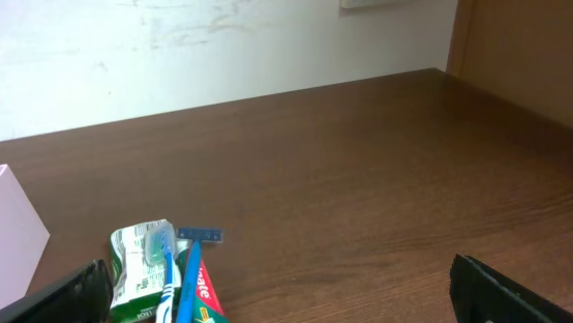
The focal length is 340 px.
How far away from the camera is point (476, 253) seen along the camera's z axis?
12.34 inches

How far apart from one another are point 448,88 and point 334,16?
0.825 feet

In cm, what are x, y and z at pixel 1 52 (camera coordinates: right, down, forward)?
(-42.0, -16.1, 46.7)

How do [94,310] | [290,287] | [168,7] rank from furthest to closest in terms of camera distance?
[168,7]
[290,287]
[94,310]

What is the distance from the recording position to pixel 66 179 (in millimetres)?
433

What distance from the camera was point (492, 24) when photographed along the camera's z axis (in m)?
0.617

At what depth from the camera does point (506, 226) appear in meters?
0.339

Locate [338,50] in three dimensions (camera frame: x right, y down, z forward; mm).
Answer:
(99, -212, 638)

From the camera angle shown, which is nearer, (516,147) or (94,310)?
(94,310)

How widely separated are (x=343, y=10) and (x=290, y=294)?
19.95 inches

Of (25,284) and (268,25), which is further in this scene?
(268,25)

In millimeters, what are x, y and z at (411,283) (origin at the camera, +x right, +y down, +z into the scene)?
(105, 103, 289)

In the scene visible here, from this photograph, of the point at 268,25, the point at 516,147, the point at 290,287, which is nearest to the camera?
the point at 290,287

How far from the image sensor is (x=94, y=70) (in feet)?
1.708

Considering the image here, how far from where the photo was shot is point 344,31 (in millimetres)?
622

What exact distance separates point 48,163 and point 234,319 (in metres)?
0.387

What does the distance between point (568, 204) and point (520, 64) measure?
32.0cm

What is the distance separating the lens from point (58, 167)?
0.460 metres

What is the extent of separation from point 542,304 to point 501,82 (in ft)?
2.207

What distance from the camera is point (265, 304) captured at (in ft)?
0.905

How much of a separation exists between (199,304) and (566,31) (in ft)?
2.028

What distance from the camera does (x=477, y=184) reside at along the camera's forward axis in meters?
0.395

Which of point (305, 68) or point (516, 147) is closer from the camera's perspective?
point (516, 147)
